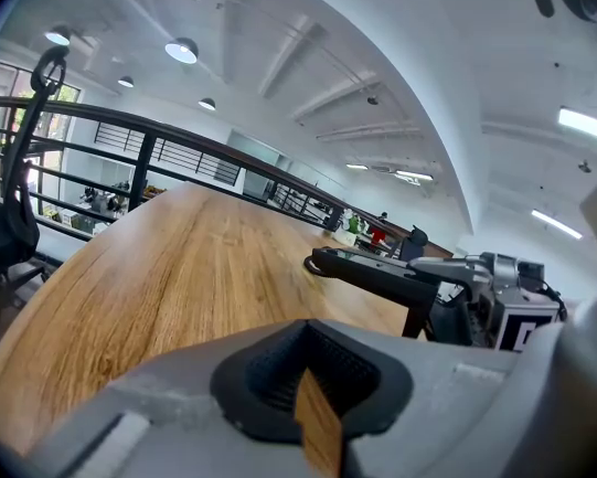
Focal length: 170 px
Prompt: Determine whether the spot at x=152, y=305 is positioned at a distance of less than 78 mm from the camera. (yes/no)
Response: No

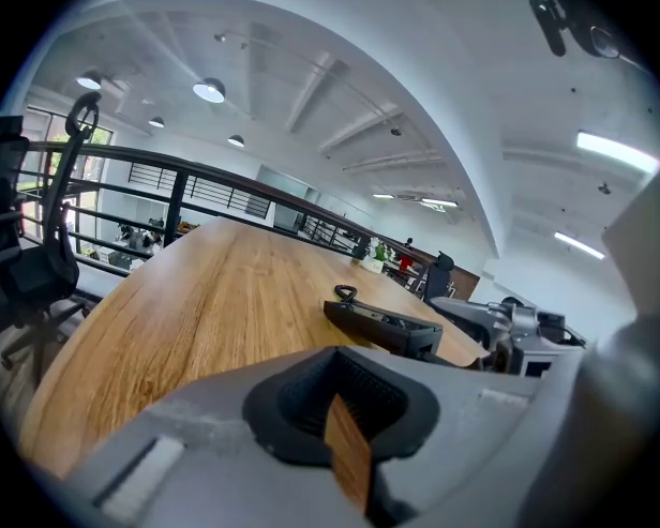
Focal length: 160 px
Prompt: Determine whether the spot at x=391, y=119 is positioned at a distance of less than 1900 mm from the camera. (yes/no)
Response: No

